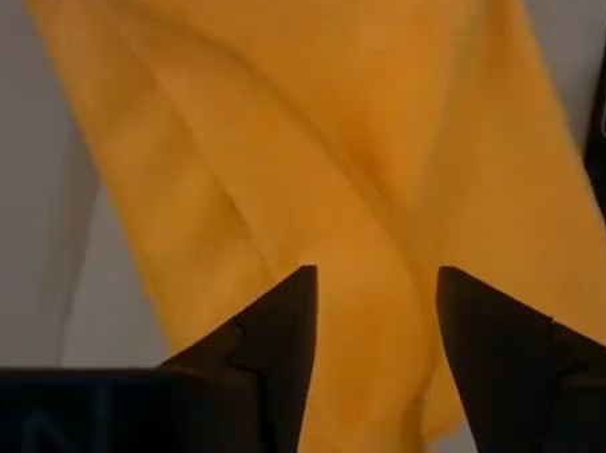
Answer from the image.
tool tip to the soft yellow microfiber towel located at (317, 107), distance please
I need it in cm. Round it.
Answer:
8
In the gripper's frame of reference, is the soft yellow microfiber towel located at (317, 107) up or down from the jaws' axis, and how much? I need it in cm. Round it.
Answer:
4 up
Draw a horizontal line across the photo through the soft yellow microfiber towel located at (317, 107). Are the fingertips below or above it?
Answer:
below
